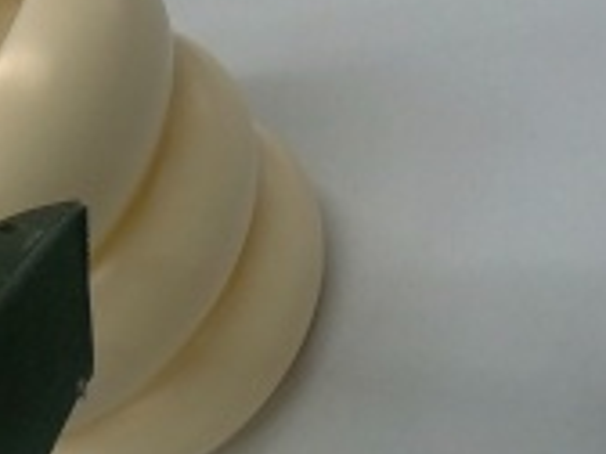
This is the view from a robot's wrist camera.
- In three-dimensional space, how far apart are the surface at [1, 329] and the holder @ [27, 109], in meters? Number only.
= 0.058
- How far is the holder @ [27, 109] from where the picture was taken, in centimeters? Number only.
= 12.0
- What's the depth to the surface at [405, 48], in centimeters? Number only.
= 22.7
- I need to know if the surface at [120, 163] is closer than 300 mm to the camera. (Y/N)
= Y
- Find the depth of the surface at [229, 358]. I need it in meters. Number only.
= 0.164
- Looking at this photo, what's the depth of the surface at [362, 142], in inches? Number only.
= 8.5
